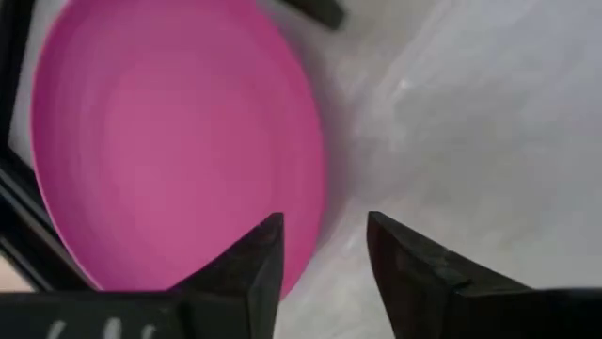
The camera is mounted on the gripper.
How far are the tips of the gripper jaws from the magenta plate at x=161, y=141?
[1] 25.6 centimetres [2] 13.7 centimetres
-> [2] 13.7 centimetres
